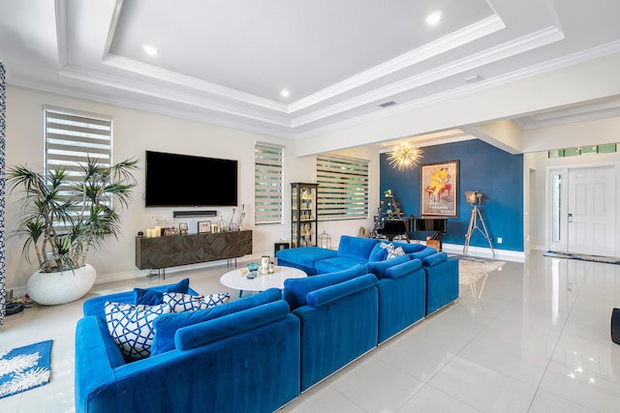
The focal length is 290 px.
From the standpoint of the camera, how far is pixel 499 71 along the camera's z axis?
3664 millimetres

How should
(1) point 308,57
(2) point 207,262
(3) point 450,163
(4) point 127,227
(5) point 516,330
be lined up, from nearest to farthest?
(5) point 516,330
(1) point 308,57
(4) point 127,227
(2) point 207,262
(3) point 450,163

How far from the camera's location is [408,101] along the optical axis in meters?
4.74

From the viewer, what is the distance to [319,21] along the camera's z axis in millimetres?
3055

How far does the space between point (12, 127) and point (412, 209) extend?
866 cm

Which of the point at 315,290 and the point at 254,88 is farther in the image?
the point at 254,88

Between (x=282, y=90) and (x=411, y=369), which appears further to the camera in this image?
(x=282, y=90)

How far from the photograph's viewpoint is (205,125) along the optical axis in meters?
5.71

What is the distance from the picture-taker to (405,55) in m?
3.75

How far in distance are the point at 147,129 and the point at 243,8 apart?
3.13 metres

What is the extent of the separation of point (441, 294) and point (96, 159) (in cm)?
539

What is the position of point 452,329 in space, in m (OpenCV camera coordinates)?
(1.52, 1.31, 3.07)

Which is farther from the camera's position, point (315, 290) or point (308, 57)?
point (308, 57)

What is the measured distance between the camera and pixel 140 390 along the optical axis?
4.28ft

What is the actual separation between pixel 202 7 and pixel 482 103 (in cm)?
372

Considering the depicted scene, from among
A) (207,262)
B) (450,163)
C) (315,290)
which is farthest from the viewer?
(450,163)

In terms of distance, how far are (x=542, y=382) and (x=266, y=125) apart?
5.78 m

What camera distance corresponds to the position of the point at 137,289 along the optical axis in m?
2.08

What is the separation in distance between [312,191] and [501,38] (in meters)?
4.92

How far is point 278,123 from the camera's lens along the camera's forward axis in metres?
6.14

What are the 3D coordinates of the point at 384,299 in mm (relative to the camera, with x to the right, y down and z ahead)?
(689, 865, 2678)

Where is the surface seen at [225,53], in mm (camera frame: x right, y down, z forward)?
(-1095, -1978, 3721)

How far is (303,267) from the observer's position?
186 inches
